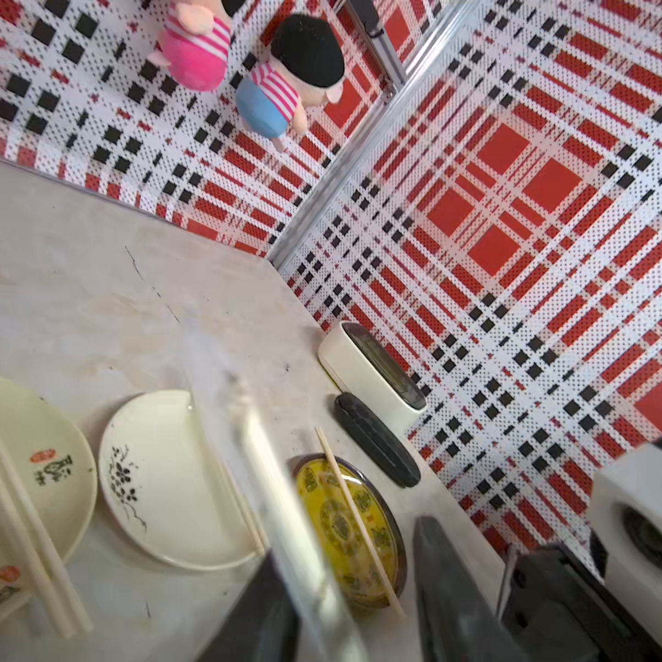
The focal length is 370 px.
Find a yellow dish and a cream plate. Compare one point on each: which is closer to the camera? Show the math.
Yellow dish: at (347, 553), depth ≈ 35.5 cm
Cream plate: at (170, 500), depth ≈ 27.2 cm
Compare the depths: 27.2 < 35.5
Answer: cream plate
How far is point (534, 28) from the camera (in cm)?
68.3
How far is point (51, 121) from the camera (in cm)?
47.8
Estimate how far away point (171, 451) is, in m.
0.30
